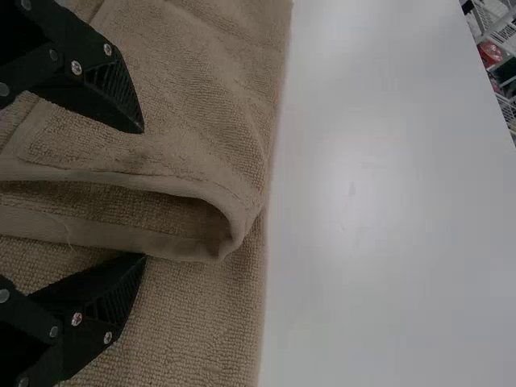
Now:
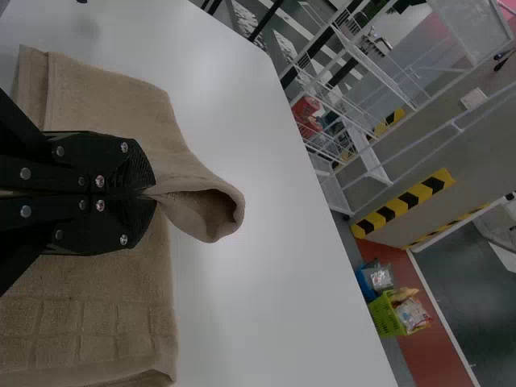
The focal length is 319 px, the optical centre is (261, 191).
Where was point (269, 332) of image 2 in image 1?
out of view
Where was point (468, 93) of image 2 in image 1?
out of view
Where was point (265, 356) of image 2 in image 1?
out of view
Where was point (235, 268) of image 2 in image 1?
[398, 372]
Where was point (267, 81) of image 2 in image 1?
[448, 22]
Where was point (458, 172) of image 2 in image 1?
out of view
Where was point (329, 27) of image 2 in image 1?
out of view
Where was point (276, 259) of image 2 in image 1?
[469, 348]
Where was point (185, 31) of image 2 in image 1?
out of view
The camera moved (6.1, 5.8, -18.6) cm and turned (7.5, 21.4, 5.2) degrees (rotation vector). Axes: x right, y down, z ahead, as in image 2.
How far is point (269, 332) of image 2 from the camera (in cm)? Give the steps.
Same point in image 1: out of view, so can't triangulate
Estimated depth ~ 39.8 cm
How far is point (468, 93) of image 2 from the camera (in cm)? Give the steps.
Same point in image 1: out of view, so can't triangulate
Estimated depth ~ 204.9 cm
